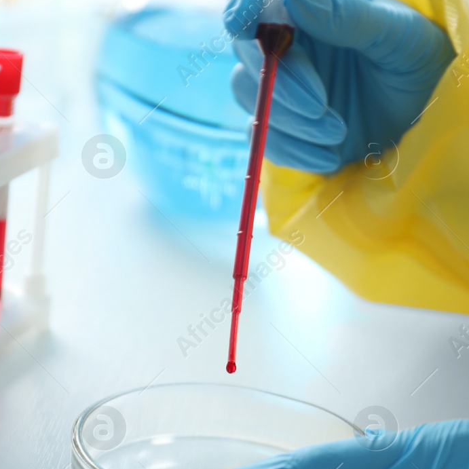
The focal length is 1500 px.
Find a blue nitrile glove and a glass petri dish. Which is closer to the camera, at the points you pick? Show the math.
Blue nitrile glove: at (337, 66), depth ≈ 61.0 cm
Glass petri dish: at (180, 446), depth ≈ 49.4 cm
Comparison: 49.4 < 61.0
Closer: glass petri dish
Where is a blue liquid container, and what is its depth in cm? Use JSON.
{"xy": [180, 94], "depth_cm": 62.7}
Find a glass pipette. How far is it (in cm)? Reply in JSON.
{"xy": [271, 48], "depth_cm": 51.6}
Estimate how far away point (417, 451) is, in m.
0.444
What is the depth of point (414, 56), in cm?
58.0
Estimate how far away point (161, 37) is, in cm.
62.9
